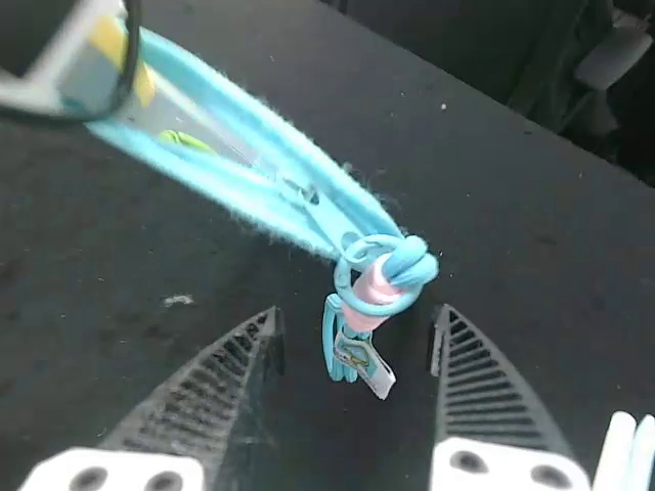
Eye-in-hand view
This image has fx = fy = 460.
Which lies at a shorter distance from the camera: the spot at (453, 35) or the spot at (49, 232)? Reply in plain English.
Between the spot at (453, 35) and the spot at (49, 232), the one closer to the camera is the spot at (49, 232).

How far from the camera would you say the spot at (565, 291) is (inches)? Reply in plain English.
Along the camera's viewing axis, the spot at (565, 291) is 11.9 inches out.

Give me the depth of the spot at (130, 391). [inches] Reply in plain English.
Judging by eye, the spot at (130, 391) is 9.9 inches from the camera.

In this picture, how far from the camera is the spot at (578, 297) (inches)? Reply in plain English.
Looking through the camera, the spot at (578, 297) is about 11.9 inches away.

From this vantage point, how far off is the spot at (57, 325) (inches)? Reply in plain English.
The camera sees the spot at (57, 325) at a depth of 10.6 inches.

Give me the depth of the spot at (430, 206). [inches] Reply in plain English.
The spot at (430, 206) has a depth from the camera of 13.2 inches.

